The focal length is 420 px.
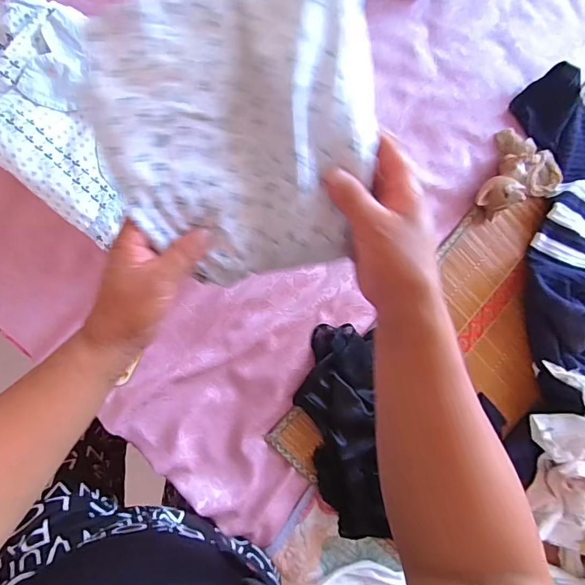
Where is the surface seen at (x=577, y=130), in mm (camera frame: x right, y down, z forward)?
(403, -239, 662)

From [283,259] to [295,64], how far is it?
0.461ft

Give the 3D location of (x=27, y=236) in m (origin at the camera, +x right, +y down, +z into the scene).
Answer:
(-0.329, -0.068, 0.472)

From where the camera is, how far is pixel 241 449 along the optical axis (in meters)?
0.60

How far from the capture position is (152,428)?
0.56 m

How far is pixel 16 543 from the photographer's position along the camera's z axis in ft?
1.54

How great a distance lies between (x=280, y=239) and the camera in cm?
32.8

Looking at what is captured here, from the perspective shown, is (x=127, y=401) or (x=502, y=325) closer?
(x=127, y=401)

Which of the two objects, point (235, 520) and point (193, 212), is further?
point (235, 520)

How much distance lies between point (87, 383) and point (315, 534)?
19.82 inches

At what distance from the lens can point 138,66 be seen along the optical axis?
0.26 m

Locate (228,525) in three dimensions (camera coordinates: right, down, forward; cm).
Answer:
(-9.7, 32.3, 61.7)

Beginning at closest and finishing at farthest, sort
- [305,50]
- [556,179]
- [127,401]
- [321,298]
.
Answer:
[305,50]
[127,401]
[321,298]
[556,179]

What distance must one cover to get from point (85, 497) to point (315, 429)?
0.32 m

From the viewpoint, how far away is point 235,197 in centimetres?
29.8

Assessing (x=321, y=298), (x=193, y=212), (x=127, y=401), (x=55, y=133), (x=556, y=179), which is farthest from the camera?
(x=556, y=179)

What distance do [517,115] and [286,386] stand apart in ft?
1.69

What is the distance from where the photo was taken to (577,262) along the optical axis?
2.276 feet

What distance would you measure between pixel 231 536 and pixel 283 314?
31.9 cm

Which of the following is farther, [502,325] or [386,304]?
[502,325]

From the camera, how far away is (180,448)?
1.873 ft

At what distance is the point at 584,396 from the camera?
67.3 cm

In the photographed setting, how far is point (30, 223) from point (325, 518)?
1.899ft
